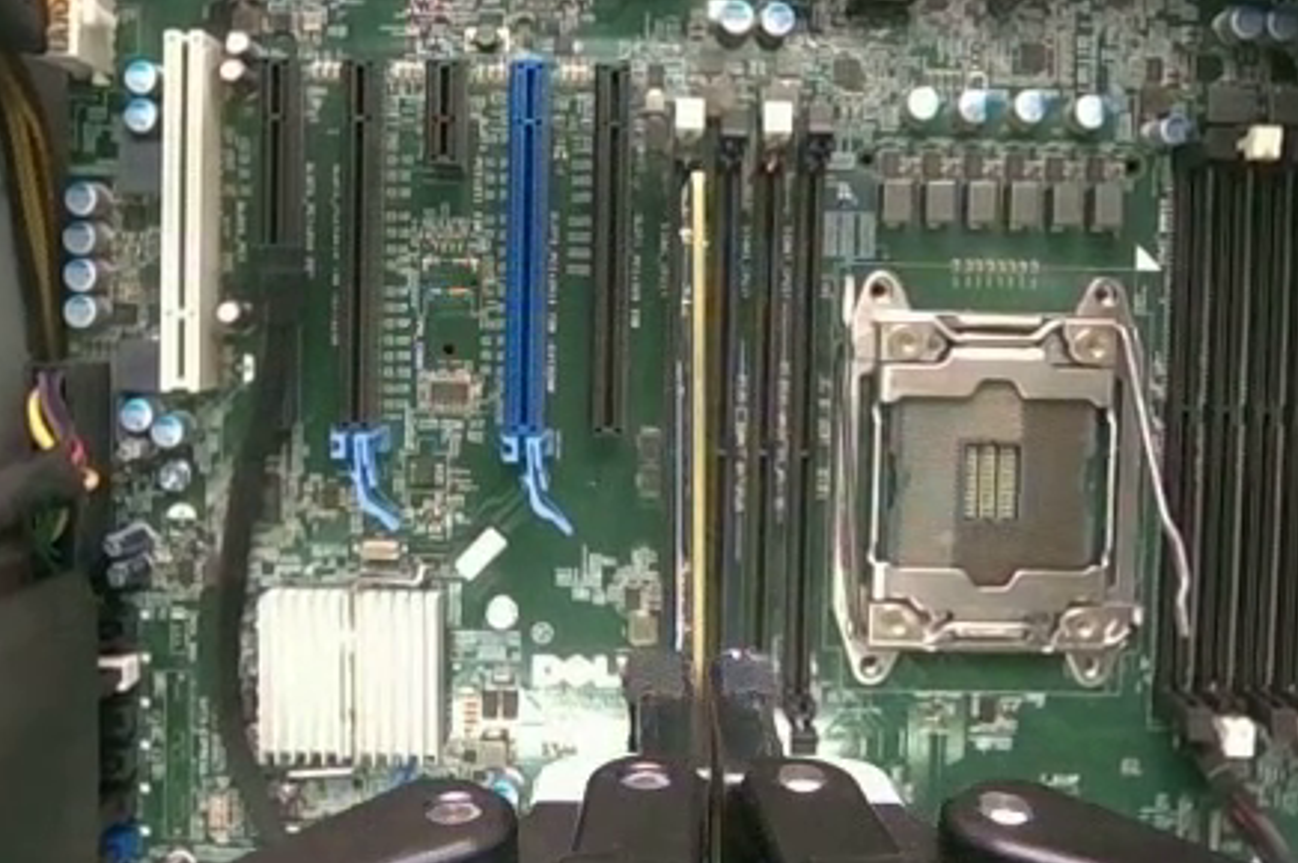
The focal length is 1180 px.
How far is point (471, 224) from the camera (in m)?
0.29
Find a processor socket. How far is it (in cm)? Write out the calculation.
Pixel: (989, 477)
Edges: (985, 650), (993, 317)
Size in pixels = sqrt((993 - 985)**2 + (650 - 317)**2) = 333 px
Actual size ~ 8.3 cm
Depth = focal length * actual size / size in pixels = 1180 * 8.3 / 333 = 29.4 cm
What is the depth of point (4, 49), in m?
0.24
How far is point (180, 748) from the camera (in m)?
0.29
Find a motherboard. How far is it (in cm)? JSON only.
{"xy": [456, 299], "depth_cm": 29.1}
